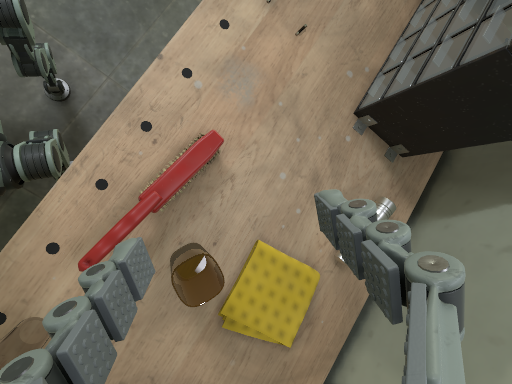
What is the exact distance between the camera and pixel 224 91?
1.768 feet

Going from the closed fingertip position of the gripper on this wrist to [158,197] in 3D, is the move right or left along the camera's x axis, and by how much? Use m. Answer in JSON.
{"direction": "left", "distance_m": 0.134}

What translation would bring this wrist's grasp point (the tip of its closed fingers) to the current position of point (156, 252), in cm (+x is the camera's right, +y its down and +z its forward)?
(-15.9, 7.8, 35.2)

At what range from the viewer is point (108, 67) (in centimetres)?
127.7

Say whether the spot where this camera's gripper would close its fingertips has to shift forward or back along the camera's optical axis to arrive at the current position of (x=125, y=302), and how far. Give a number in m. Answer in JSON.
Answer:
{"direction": "back", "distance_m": 0.026}

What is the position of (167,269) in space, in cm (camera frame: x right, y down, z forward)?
(-15.3, 13.4, 50.4)

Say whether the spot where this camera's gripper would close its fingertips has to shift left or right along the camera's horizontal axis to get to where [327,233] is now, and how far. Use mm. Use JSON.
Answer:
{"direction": "right", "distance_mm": 47}

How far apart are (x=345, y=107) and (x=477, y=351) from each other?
47.5cm

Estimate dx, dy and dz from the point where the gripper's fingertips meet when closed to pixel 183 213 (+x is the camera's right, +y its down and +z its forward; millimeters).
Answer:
(-116, 12, 367)

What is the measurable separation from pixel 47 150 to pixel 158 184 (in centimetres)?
46.0

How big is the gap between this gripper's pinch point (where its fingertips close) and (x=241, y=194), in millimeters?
401

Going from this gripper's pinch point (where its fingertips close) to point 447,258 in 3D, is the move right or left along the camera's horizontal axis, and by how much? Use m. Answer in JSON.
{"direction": "right", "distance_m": 0.066}

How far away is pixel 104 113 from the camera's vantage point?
1.270 metres

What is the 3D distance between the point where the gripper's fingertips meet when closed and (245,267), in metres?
0.406

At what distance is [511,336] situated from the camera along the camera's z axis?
40.8 centimetres

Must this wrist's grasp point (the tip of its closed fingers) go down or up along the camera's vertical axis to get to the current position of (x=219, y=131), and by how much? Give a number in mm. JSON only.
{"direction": "up", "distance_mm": 136}

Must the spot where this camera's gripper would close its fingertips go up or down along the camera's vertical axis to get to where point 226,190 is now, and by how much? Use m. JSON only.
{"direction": "up", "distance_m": 0.028}

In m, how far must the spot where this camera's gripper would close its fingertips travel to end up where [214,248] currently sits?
0.396

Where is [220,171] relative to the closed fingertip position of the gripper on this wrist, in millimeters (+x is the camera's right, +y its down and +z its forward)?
(-54, -63, 388)

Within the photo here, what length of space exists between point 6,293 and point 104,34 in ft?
4.002
